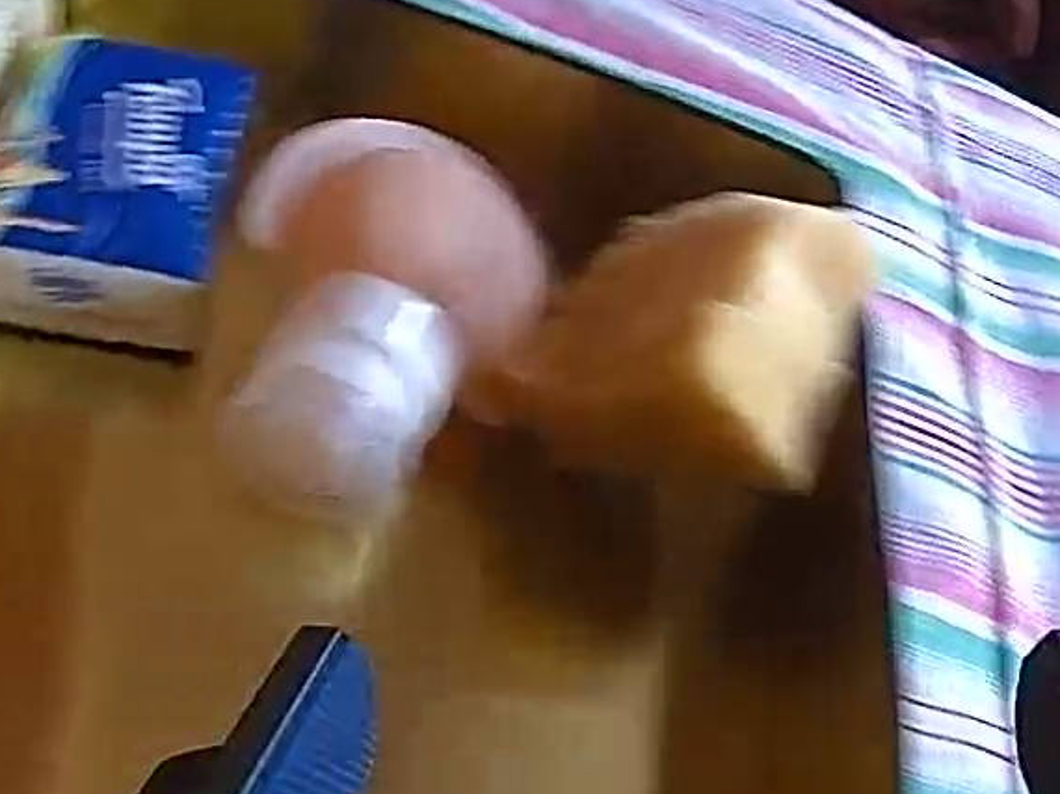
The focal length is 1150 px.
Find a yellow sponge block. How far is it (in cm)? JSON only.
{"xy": [702, 339], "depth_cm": 20.7}
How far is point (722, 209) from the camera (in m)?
0.242
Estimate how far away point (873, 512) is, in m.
0.212
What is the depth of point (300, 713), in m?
0.098
